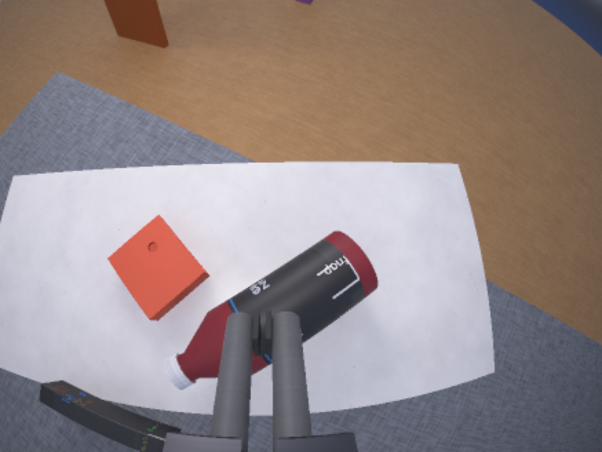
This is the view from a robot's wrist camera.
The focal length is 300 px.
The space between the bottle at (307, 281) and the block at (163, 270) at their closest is 32 mm.
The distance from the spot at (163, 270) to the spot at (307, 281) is 135 mm.
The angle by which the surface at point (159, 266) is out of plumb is 90°.
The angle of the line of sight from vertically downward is 20°.
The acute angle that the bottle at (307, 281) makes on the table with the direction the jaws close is 32°.
